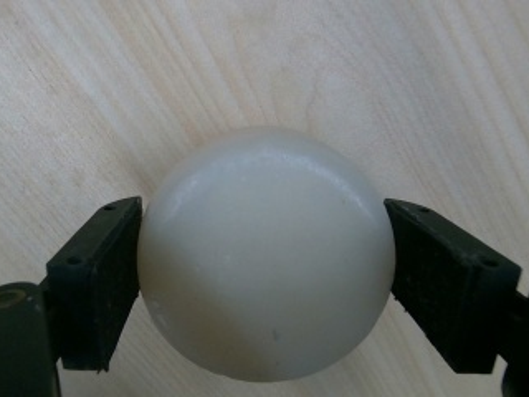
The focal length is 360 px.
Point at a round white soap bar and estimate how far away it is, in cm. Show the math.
Location: (266, 252)
Opposite edges: (175, 347), (355, 167)
Size in pixels = √((355 − 175)² + (347 − 167)²) = 255 px
Real size ≈ 5.8 cm
Depth = focal length × real size ÷ size in pixels = 360 × 5.8 ÷ 255 = 8.2 cm
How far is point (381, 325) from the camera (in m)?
0.142
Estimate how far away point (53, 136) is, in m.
0.119
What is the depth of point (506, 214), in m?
0.136
